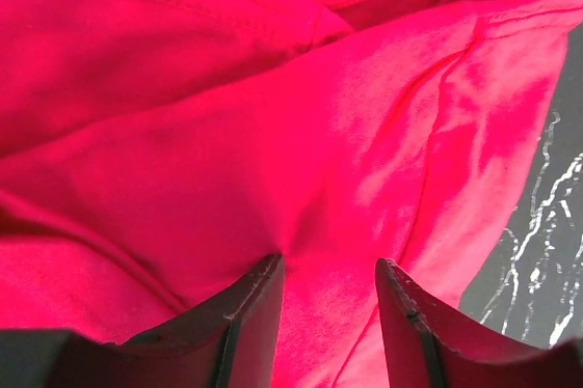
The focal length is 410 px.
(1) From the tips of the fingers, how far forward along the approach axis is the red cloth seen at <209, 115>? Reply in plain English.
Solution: For the fingertips to be even with the red cloth seen at <209, 115>, the arm must advance 0.016 meters.
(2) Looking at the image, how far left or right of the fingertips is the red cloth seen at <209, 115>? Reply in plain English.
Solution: The side offset from the fingertips to the red cloth seen at <209, 115> works out to 0.035 meters left.
